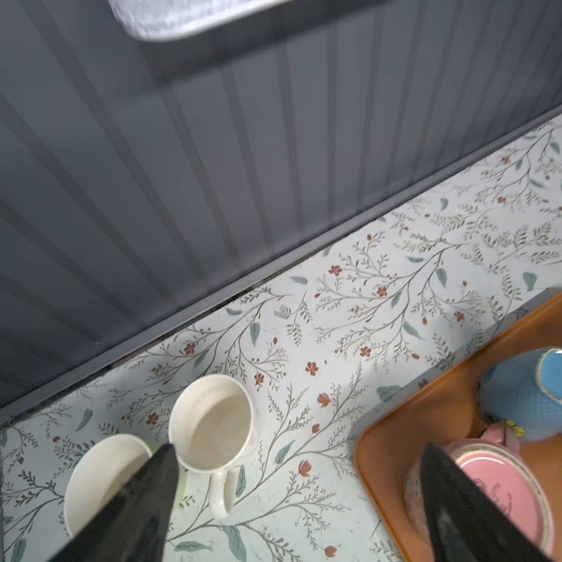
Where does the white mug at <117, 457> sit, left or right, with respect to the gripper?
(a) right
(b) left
b
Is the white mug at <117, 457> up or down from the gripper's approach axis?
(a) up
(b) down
b
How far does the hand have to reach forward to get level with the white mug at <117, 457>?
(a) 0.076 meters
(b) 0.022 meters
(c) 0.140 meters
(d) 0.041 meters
c
